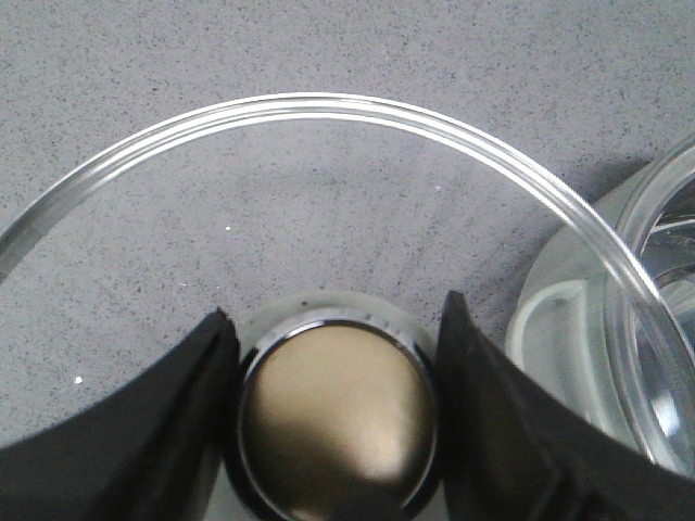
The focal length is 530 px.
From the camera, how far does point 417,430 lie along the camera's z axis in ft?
0.337

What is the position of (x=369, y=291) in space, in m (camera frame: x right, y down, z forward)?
(0.015, 0.038, 0.366)

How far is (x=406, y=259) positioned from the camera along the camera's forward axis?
37.5 cm

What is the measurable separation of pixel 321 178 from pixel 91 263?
17.1 centimetres

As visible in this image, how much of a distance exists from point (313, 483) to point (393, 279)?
10.83 inches

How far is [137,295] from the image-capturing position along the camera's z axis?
1.184 ft

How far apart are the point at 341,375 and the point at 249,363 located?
0.020 m

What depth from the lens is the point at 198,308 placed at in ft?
1.176

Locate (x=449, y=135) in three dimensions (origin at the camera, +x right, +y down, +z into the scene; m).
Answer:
(0.036, -0.036, 0.189)

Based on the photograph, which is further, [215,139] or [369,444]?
[215,139]

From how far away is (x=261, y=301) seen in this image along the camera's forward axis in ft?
1.186

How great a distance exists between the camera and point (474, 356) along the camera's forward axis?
10.3 centimetres

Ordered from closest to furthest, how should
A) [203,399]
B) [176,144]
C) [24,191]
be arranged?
[203,399] → [176,144] → [24,191]

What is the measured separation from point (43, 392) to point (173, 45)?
27.8 cm

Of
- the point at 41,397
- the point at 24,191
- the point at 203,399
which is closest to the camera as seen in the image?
the point at 203,399

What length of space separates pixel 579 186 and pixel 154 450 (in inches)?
15.27

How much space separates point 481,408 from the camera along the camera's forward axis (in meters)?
0.095

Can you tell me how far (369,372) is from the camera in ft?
0.346

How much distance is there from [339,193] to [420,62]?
0.451 feet

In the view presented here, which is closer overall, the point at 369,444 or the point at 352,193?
the point at 369,444

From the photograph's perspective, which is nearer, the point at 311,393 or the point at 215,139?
the point at 311,393

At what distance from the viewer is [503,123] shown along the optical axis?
16.47 inches

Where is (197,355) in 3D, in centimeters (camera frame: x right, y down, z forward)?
(-2.7, 2.1, 9.5)
